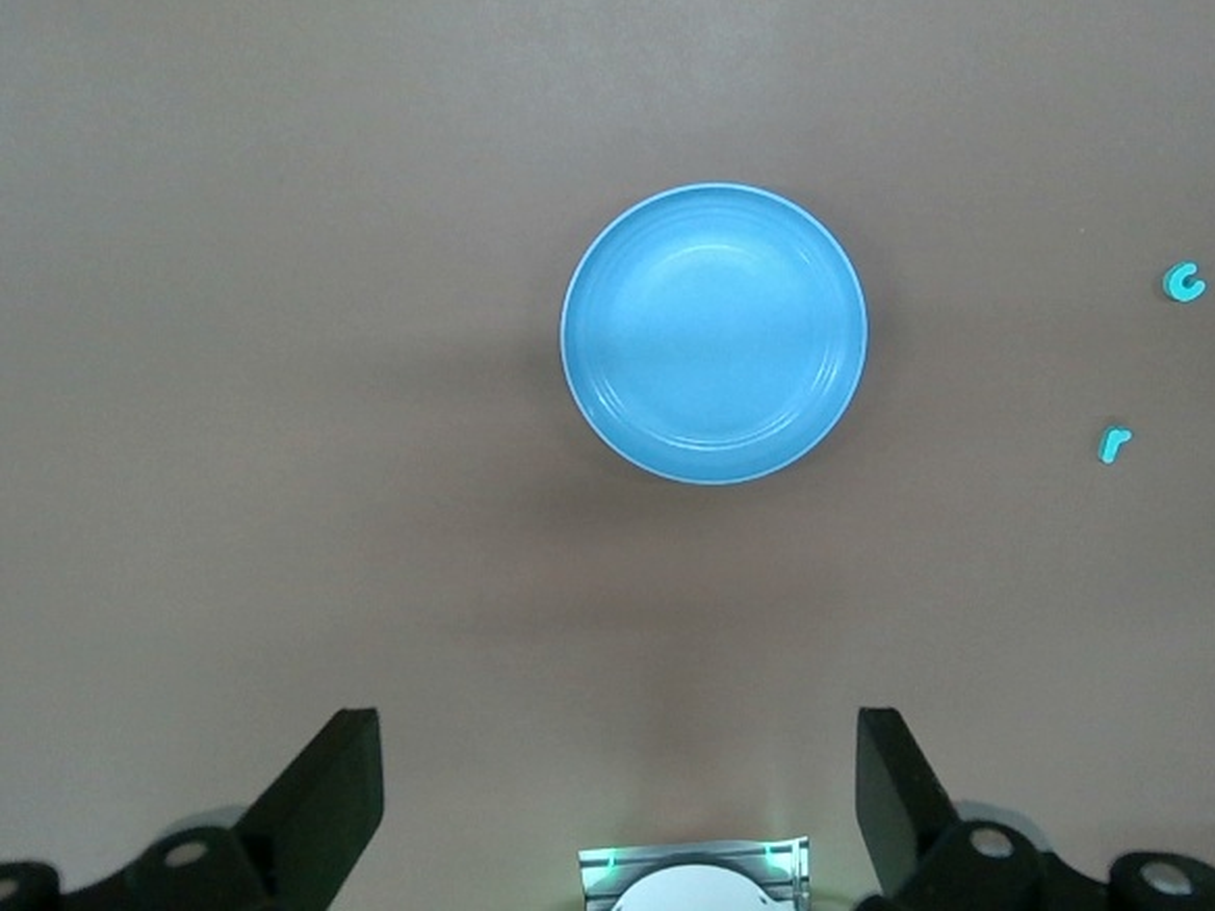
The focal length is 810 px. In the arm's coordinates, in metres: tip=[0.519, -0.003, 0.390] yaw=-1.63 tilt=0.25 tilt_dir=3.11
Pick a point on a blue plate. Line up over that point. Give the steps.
Blue plate: pixel (714, 329)
Spot straight below the gripper: (651, 318)
Offset right in the picture ≈ 0.043 m
Offset up in the picture ≈ -0.008 m
Picture right, in the arm's axes = (cos(yaw), sin(yaw)) = (cos(-1.63), sin(-1.63)) = (-0.059, -0.998)
Picture up, in the arm's axes = (-sin(yaw), cos(yaw)) = (0.998, -0.059)
Move = offset right · picture right + offset up · picture up = 0.043 · (-0.059, -0.998) + (-0.008) · (0.998, -0.059) = (-0.011, -0.042) m
New position = tip + move = (0.519, -0.003) + (-0.011, -0.042) = (0.508, -0.045) m
Length of the move = √((-0.011)² + (-0.042)²) = 0.043 m
Lined up to begin with (within 0.02 m)? 0.043 ≥ 0.02, so no
